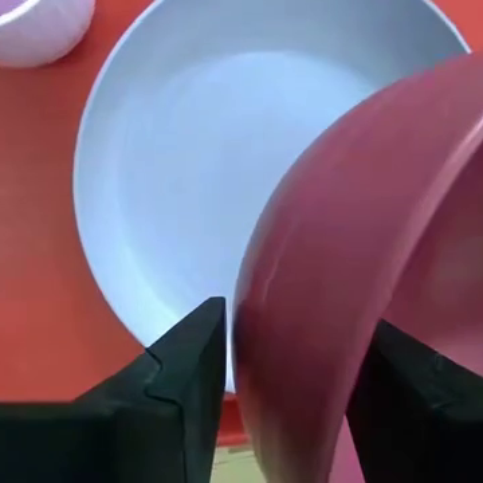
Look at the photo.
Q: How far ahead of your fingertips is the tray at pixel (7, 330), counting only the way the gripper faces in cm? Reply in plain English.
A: Along where the gripper points, the separation between its tips and the tray at pixel (7, 330) is 13.4 cm.
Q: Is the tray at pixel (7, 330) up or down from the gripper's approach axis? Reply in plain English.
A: For pointing at the tray at pixel (7, 330), the required vertical shift in the gripper frame is down.
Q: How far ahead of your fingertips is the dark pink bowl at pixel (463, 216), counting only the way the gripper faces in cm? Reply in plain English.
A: Along where the gripper points, the separation between its tips and the dark pink bowl at pixel (463, 216) is 3.6 cm.
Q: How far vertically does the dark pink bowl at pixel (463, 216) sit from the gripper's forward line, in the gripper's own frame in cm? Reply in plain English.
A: Seen from the wrist camera, the dark pink bowl at pixel (463, 216) sits off the gripper axis vertically, at 1.7 cm up.
